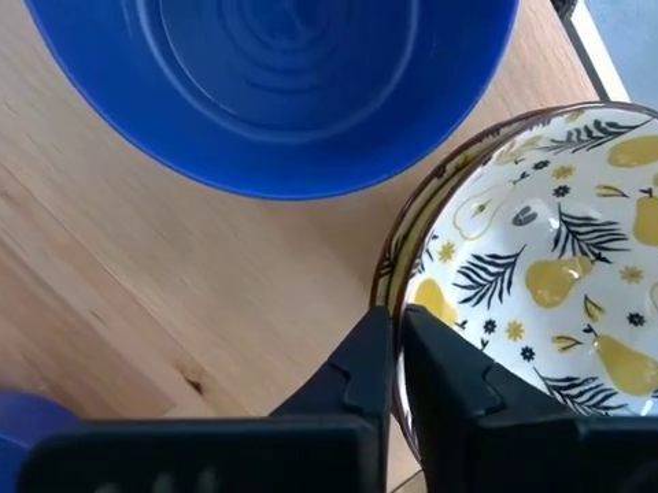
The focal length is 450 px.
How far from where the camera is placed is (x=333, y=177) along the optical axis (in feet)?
0.420

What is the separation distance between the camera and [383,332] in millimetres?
86

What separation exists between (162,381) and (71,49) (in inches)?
6.63

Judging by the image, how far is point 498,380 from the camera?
0.216 feet

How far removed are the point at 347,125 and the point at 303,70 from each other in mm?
24

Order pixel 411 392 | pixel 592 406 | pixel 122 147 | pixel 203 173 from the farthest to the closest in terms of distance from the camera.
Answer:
pixel 122 147 → pixel 592 406 → pixel 203 173 → pixel 411 392

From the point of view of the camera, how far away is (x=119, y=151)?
16.4 centimetres

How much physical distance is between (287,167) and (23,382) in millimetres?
182

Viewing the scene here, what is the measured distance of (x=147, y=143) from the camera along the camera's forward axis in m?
0.115

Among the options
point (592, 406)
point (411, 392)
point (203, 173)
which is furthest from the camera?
point (592, 406)

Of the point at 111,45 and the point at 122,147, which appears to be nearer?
the point at 111,45

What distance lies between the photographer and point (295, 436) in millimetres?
35

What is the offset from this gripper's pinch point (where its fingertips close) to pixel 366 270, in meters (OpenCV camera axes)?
(-0.002, -0.009, 0.077)

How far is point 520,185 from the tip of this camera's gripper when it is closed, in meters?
0.068

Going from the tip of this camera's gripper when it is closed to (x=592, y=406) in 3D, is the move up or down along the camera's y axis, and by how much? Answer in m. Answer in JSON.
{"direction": "down", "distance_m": 0.035}

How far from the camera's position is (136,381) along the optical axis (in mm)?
228

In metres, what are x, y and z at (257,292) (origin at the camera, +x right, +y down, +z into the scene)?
(-0.029, 0.019, 0.181)

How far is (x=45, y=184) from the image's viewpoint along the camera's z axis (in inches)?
6.40

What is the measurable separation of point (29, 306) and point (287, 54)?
168 millimetres

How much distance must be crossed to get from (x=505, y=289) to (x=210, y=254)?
11.1cm

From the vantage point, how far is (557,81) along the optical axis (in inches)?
6.79

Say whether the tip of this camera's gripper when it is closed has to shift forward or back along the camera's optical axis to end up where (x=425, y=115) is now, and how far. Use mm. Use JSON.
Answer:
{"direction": "forward", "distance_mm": 25}

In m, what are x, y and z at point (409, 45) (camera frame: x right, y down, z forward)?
(0.027, -0.068, 0.148)

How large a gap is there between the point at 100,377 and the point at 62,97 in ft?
0.446

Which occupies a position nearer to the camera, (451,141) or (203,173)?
(203,173)

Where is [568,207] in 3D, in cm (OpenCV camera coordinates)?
(8.2, -1.3, 14.7)

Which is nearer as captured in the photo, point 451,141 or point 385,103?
point 385,103
